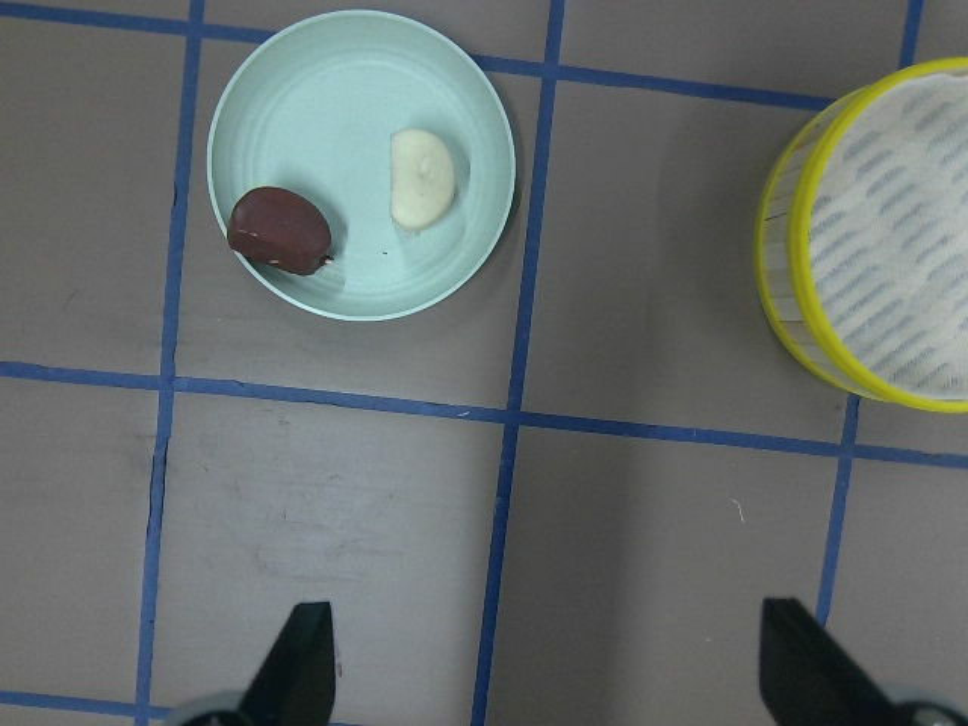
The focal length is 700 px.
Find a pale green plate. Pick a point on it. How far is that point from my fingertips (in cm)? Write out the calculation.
Where the fingertips would meet: pixel (542, 616), depth ≈ 16.0 cm
Pale green plate: pixel (310, 112), depth ≈ 47.1 cm
Forward = object depth - fingertip depth = 47.1 - 16.0 = 31.1 cm
Right of the fingertips ≈ -13.3 cm
Down from the fingertips ≈ -22.6 cm
Straight-line distance = √(forward² + right² + down²) = √(31.1² + (-13.3)² + (-22.6)²) = 40.7 cm
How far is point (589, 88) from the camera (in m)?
0.48
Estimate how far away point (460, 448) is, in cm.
49.2
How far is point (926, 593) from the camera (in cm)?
50.9
